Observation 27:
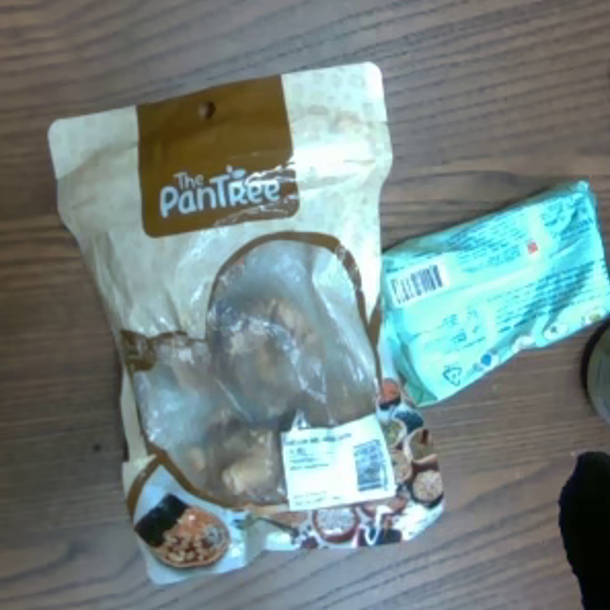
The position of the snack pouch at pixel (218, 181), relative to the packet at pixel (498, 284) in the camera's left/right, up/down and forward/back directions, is 0.133 meters left, 0.047 meters up and 0.031 meters back.
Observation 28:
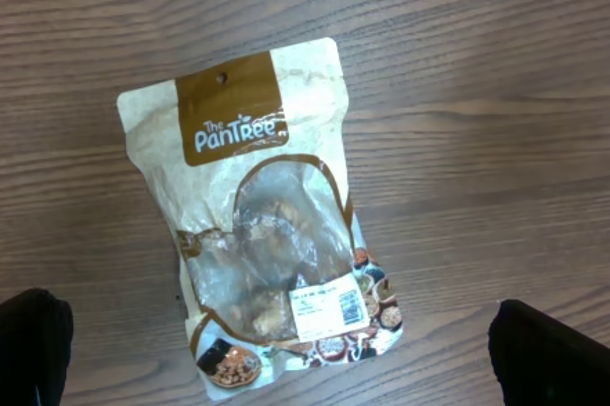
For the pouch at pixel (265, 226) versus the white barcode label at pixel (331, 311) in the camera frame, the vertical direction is up.
